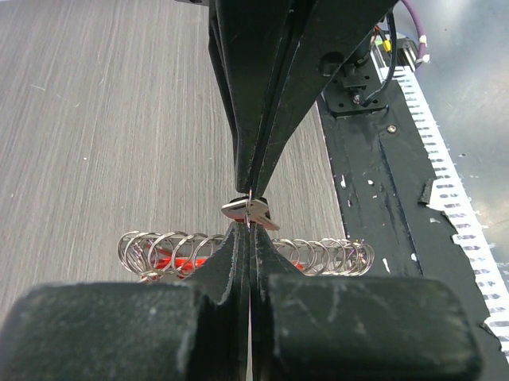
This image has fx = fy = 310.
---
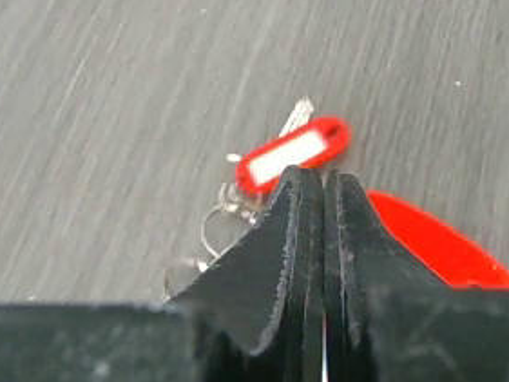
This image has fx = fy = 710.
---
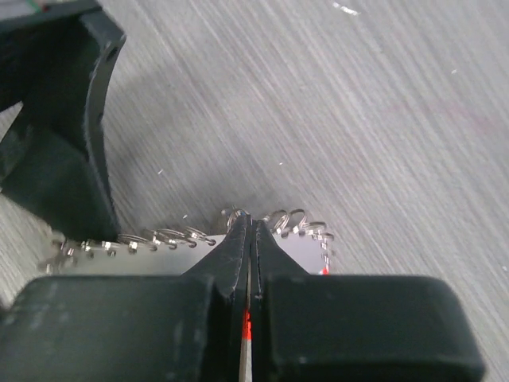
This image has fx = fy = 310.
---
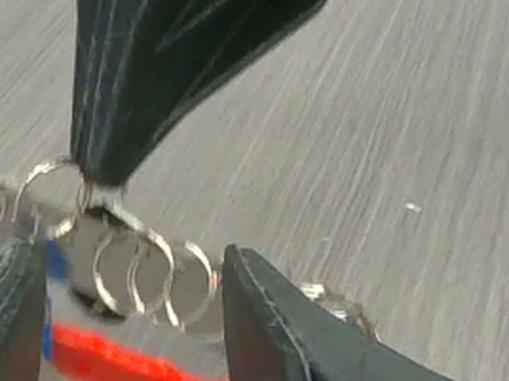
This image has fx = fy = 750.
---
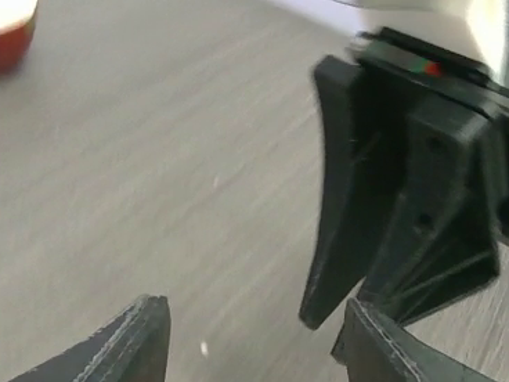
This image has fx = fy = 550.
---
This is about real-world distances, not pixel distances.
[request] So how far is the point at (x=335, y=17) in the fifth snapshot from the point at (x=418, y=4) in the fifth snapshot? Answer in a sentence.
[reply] The point at (x=335, y=17) in the fifth snapshot and the point at (x=418, y=4) in the fifth snapshot are 65 cm apart.
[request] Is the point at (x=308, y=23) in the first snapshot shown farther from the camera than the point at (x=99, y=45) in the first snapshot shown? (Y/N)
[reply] N.
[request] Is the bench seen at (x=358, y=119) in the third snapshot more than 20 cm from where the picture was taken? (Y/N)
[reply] Y.
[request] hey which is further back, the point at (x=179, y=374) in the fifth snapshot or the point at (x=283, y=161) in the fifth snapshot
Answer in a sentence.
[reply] Between the point at (x=179, y=374) in the fifth snapshot and the point at (x=283, y=161) in the fifth snapshot, the more distant from the lens is the point at (x=283, y=161) in the fifth snapshot.
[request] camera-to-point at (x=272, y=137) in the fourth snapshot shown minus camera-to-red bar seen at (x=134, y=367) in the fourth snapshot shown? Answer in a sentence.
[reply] Compared with the red bar seen at (x=134, y=367) in the fourth snapshot shown, the point at (x=272, y=137) in the fourth snapshot shown is farther from the lens by 26 cm.
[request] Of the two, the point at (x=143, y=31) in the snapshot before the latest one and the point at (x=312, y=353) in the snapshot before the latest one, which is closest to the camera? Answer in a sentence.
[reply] Comparing the point at (x=143, y=31) in the snapshot before the latest one and the point at (x=312, y=353) in the snapshot before the latest one, the smaller distance from the camera belongs to the point at (x=312, y=353) in the snapshot before the latest one.
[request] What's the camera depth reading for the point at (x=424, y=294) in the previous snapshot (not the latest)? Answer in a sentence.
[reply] Seen from the camera, the point at (x=424, y=294) in the previous snapshot (not the latest) lies at a depth of 39 cm.
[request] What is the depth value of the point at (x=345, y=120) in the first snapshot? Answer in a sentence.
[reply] The camera sees the point at (x=345, y=120) in the first snapshot at a depth of 37 cm.
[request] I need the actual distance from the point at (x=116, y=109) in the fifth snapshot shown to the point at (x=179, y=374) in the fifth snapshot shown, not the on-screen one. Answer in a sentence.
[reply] Between the point at (x=116, y=109) in the fifth snapshot shown and the point at (x=179, y=374) in the fifth snapshot shown, the distance is 29 cm.
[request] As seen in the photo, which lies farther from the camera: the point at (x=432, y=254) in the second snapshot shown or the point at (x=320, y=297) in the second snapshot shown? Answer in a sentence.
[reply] Between the point at (x=432, y=254) in the second snapshot shown and the point at (x=320, y=297) in the second snapshot shown, the more distant from the lens is the point at (x=432, y=254) in the second snapshot shown.
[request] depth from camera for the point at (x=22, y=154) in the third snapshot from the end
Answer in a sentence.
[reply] The point at (x=22, y=154) in the third snapshot from the end has a depth from the camera of 13 cm.
